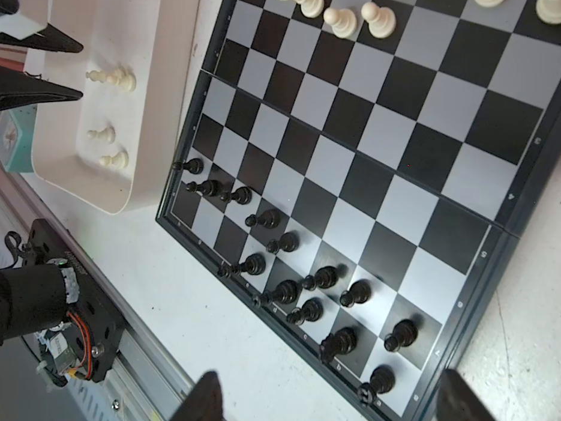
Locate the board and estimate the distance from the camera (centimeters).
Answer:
(392,128), 21.8 centimeters

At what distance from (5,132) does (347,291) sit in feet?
1.652

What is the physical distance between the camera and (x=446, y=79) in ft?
0.648

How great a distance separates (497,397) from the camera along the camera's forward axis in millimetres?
210

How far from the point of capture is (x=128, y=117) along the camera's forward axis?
0.412m

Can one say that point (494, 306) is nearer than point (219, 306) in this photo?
Yes

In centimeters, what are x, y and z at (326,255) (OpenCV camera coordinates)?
(2.9, 2.5, 25.0)

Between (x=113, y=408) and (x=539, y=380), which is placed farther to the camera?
(x=113, y=408)

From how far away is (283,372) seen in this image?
11.91 inches

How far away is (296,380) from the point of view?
0.295 meters

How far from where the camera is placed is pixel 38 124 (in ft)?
1.490

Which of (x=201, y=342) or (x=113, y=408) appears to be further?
(x=113, y=408)

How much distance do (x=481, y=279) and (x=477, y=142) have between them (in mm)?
63

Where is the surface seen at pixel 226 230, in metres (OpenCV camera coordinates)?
(-0.038, 0.012, 0.305)

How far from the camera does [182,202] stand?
335mm

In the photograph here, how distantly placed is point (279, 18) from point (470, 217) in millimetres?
174

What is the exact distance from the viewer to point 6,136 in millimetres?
531

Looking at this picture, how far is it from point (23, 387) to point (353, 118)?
536mm
